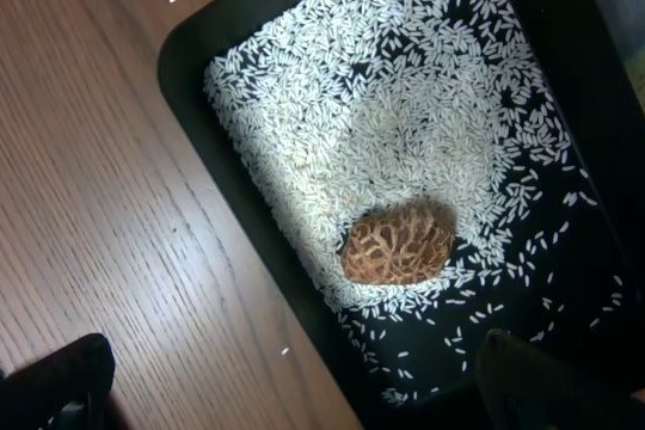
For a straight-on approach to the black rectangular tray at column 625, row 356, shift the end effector 192 millimetres to the right and 99 millimetres down.
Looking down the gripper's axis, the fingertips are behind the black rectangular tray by 94 millimetres.
